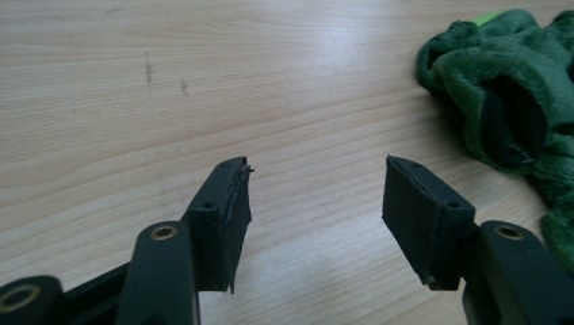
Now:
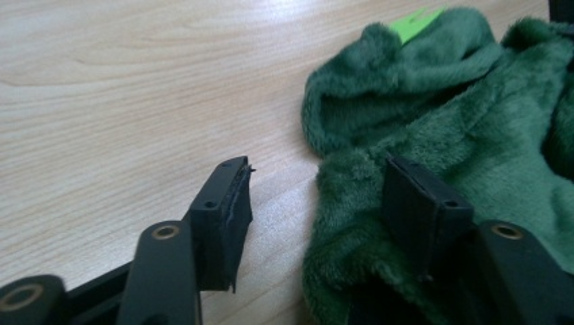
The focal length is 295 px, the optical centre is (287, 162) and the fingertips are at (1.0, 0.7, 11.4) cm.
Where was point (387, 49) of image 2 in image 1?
[469, 29]
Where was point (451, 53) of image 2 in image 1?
[507, 29]
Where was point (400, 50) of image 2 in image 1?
[477, 29]
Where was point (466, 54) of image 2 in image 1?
[517, 30]
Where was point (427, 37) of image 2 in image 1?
[492, 23]
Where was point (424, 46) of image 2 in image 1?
[491, 27]
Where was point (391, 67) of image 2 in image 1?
[472, 36]
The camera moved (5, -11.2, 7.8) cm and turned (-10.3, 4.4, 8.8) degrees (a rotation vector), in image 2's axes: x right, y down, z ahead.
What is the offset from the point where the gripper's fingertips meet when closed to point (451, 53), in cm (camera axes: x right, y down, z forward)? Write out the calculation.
Match in image 1: (507, 29)
Lens distortion: small
Without the rotation = (507, 29) rotated by (10.3, -4.4, -8.8) degrees = (468, -66)
Parallax in y = -66 - 53 = -119 px
Pixels from centre = -66 - 162 = -228 px
Depth = (focal length * move down - pixels from centre * move ahead) / parallax = (295 * (-11.2) - (-228) * 7.8) / (-119) = (-3304 - (-1778.4)) / (-119) = -1525.6 / (-119) = 12.8 cm
Right of the camera = (x - centre x) * depth / focal length = (451 - 287) * 12.8 / 295 = 7.1 cm
Down from the camera = (y - centre y) * depth / focal length = (53 - 162) * 12.8 / 295 = -4.7 cm
From the fingertips = (right, down, depth) - fingertips = (7.1, -4.7, 12.8) - (1.0, 0.7, 11.4) = (6.1, -5.4, 1.4) cm
Would closing now pinch that exact spot? no
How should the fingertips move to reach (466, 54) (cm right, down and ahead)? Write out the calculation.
Match in image 1: (517, 30)
Lens distortion: small
Without the rotation = (517, 30) rotated by (10.3, -4.4, -8.8) degrees = (478, -66)
Parallax in y = -66 - 54 = -120 px
Pixels from centre = -66 - 162 = -228 px
Depth = (focal length * move down - pixels from centre * move ahead) / parallax = (295 * (-11.2) - (-228) * 7.8) / (-120) = (-3304 - (-1778.4)) / (-120) = -1525.6 / (-120) = 12.7 cm
Right of the camera = (x - centre x) * depth / focal length = (466 - 287) * 12.7 / 295 = 7.7 cm
Down from the camera = (y - centre y) * depth / focal length = (54 - 162) * 12.7 / 295 = -4.6 cm
From the fingertips = (right, down, depth) - fingertips = (7.7, -4.6, 12.7) - (1.0, 0.7, 11.4) = (6.7, -5.3, 1.3) cm
Would closing now pinch that exact spot? no
